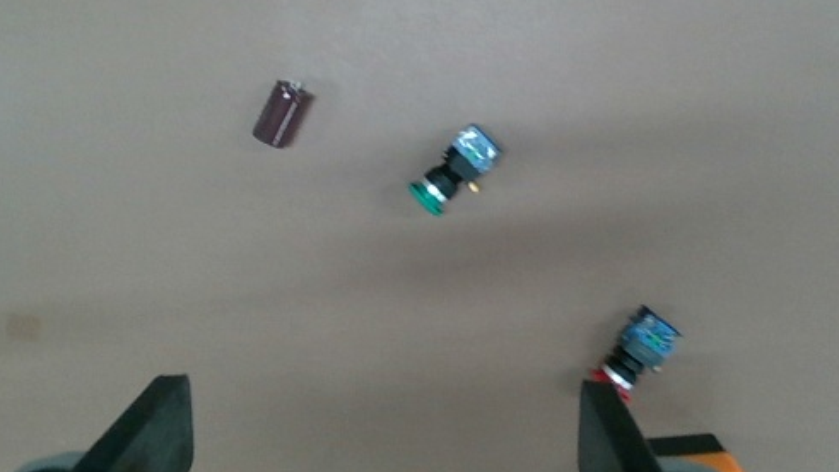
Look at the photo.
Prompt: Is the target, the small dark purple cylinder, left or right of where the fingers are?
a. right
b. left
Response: b

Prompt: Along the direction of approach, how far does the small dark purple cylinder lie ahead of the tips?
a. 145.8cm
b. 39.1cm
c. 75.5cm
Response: b

